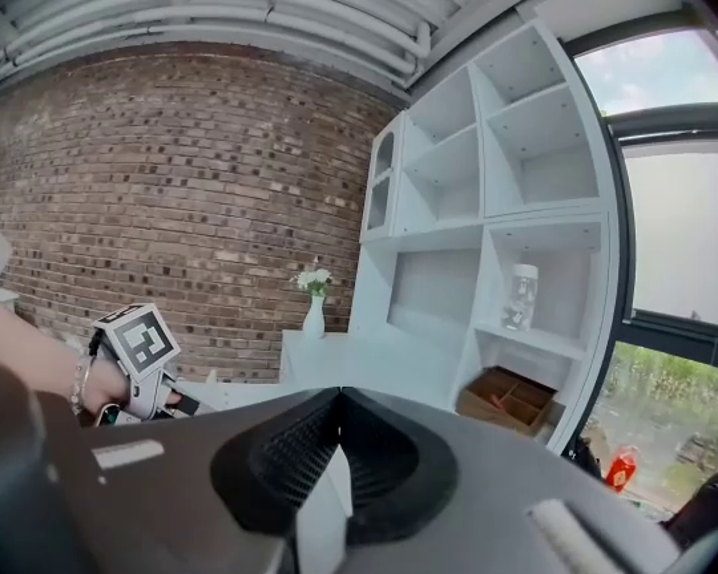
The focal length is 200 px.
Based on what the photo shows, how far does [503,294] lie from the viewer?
492mm

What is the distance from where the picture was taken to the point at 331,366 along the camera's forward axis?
65.1cm

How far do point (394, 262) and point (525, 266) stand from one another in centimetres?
78.3

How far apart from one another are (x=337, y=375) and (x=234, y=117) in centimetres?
133.3

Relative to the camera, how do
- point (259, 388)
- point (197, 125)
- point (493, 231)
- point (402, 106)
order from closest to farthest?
point (493, 231) < point (259, 388) < point (197, 125) < point (402, 106)

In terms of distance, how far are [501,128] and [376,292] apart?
89.0 cm

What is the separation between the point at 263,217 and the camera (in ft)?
3.036

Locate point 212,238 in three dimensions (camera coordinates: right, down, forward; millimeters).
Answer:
(-711, -240, 824)

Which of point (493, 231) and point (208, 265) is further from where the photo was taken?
point (208, 265)

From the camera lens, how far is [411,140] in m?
0.790

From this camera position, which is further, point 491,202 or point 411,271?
point 411,271

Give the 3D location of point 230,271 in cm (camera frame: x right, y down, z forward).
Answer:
(-63.4, -7.8, 88.4)

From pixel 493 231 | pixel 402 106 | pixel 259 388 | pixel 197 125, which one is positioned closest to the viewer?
pixel 493 231

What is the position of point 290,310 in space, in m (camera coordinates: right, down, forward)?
(-0.370, 0.126, 1.044)

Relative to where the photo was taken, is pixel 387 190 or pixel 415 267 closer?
pixel 387 190

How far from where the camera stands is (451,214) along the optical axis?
822mm

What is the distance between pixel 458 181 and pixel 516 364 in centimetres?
75.8

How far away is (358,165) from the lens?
1.111 m

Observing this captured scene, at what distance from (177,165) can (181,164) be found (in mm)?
22

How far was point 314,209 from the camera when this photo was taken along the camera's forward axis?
40.71 inches

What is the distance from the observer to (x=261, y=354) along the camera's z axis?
0.996m

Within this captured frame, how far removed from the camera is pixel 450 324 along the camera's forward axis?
2.701 feet

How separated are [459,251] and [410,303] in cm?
37.6
